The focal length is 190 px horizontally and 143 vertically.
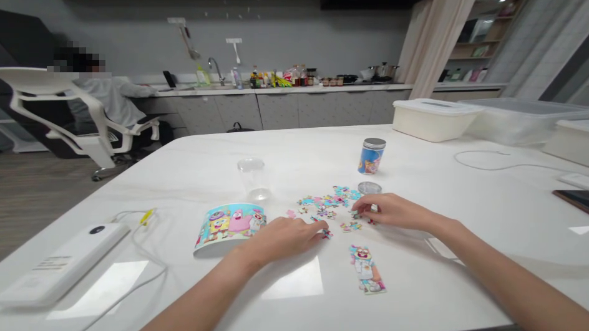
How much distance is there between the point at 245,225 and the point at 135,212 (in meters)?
0.275

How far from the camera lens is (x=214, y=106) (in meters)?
2.037

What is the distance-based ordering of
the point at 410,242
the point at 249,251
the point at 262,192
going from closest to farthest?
the point at 249,251 < the point at 410,242 < the point at 262,192

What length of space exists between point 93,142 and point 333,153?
6.470 ft

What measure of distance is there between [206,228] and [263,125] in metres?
1.942

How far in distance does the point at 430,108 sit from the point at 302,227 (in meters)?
0.724

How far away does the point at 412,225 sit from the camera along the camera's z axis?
0.935ft

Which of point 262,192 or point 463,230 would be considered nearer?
point 463,230

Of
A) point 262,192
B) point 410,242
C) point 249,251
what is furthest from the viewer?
point 262,192

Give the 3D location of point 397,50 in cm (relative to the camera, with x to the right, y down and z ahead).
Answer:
(113.1, -167.6, 209.7)

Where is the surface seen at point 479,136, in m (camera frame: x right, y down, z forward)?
(0.735, -0.155, 0.732)

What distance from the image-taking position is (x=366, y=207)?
37.6cm

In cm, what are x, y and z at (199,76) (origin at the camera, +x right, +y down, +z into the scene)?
(-104.5, -131.3, 224.4)

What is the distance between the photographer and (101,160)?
1721 mm

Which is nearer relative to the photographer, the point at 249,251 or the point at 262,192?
the point at 249,251

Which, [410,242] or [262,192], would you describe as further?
[262,192]

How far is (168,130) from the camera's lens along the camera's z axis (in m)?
2.163

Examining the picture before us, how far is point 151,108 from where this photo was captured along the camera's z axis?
2.012 meters

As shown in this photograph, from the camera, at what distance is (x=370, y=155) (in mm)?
489

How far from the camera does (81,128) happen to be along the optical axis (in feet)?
5.422

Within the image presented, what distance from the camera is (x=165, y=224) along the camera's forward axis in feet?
1.320

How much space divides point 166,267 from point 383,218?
0.353 m

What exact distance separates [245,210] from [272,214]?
0.063m
